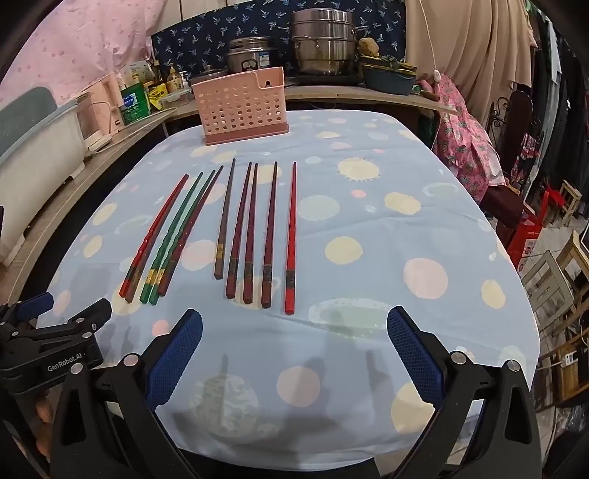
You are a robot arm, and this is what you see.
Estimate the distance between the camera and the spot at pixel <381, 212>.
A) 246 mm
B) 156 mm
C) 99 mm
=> A)
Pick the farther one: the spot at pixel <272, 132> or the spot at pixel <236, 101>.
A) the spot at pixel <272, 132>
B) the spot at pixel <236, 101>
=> A)
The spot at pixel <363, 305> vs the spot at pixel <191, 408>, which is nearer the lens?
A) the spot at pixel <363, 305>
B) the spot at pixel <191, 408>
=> B)
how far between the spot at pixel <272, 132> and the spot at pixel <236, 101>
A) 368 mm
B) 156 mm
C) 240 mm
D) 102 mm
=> D)
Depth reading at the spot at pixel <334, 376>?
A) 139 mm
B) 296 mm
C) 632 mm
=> A)
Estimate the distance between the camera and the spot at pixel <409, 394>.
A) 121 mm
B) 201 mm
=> A)
